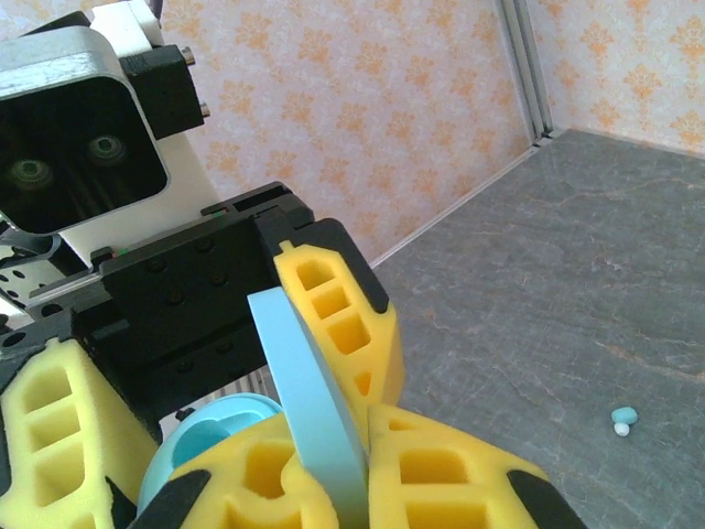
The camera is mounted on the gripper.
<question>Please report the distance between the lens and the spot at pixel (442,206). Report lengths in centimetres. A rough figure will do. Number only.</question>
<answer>87</answer>
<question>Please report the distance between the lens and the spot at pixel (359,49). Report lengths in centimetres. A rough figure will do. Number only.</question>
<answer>68</answer>
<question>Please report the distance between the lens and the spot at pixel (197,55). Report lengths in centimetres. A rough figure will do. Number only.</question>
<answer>60</answer>
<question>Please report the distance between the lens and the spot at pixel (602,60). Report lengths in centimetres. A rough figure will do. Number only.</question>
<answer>66</answer>
